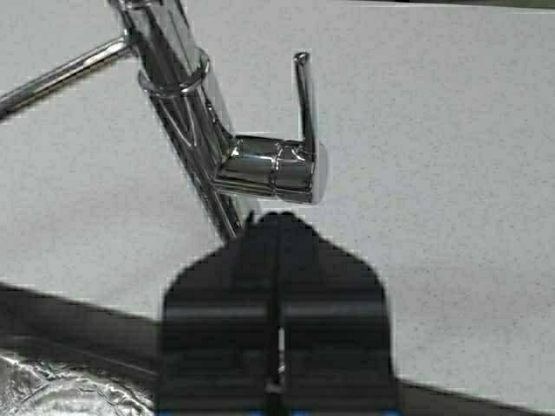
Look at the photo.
From the lens, pixel 64,38 is about 30.3 inches away.
Pixel 434,402 appears at a camera distance of 17.4 inches.
The straight-line distance between pixel 128,241 and pixel 64,38 is 14.9 inches.
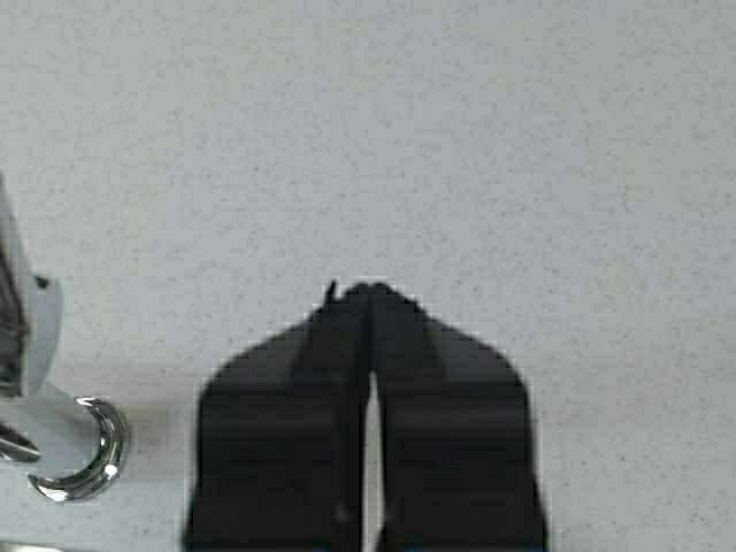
From the lens, pixel 328,25 is about 20.4 inches away.
Pixel 595,261 appears at a camera distance of 16.3 inches.
The straight-line distance between pixel 654,94 and pixel 106,71 is 14.4 inches.
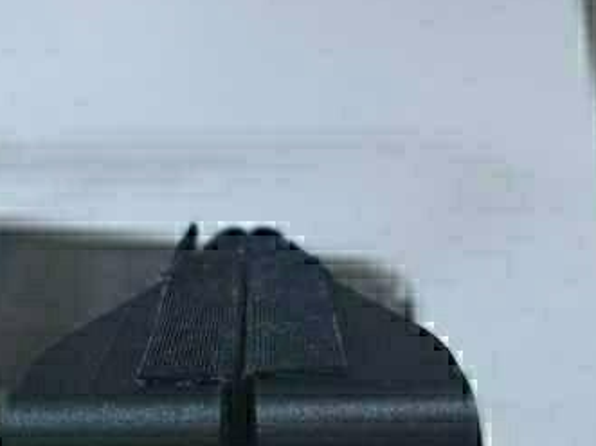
From the lens, pixel 177,135 is about 33.2 inches away.
Pixel 490,117 appears at a camera distance of 34.4 inches.
The straight-line distance between pixel 171,45 and pixel 177,135 is 5.5 inches.
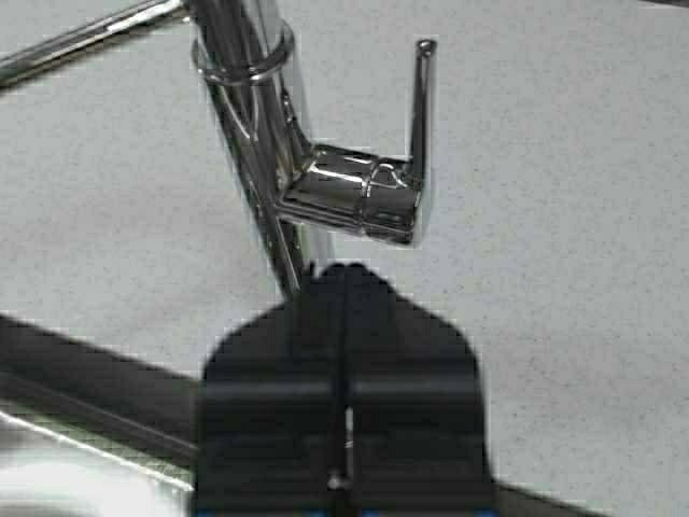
From the lens, pixel 368,143 is about 22.5 inches away.
Pixel 552,444 appears at a camera distance of 16.5 inches.
The straight-line distance between pixel 552,444 and pixel 368,143 is 10.9 inches.
